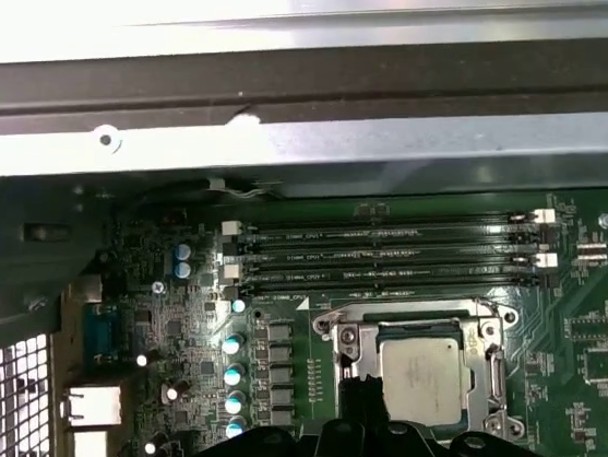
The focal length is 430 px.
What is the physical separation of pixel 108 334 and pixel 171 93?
0.580ft

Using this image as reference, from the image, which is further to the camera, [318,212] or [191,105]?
[318,212]

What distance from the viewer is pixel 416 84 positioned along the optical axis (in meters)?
0.069

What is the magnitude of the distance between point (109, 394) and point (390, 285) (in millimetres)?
137

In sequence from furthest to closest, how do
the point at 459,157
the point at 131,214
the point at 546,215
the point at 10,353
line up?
the point at 131,214, the point at 546,215, the point at 10,353, the point at 459,157

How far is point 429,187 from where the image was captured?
194 mm

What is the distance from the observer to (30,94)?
7.2 cm

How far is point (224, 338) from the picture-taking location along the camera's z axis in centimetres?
21.8

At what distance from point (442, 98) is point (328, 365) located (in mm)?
171

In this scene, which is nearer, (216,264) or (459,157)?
(459,157)

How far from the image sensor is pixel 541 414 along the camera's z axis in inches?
8.27

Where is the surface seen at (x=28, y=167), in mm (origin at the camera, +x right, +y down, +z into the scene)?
(-46, -10, 73)

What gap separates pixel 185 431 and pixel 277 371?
57 millimetres

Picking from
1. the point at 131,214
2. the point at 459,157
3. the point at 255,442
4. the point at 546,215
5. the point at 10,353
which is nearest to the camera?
the point at 459,157

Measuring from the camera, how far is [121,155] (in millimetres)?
72

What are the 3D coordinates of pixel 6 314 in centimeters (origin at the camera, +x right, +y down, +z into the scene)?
(-10.0, 2.9, 14.7)

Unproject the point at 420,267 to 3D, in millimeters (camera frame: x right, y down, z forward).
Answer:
(58, 19, 213)

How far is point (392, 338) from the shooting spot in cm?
20.9

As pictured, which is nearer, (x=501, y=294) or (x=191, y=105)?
(x=191, y=105)

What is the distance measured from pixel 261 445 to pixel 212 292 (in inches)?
5.06

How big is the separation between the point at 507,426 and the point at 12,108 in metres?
0.232

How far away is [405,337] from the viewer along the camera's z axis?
0.685ft

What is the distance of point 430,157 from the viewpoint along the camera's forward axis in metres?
0.070
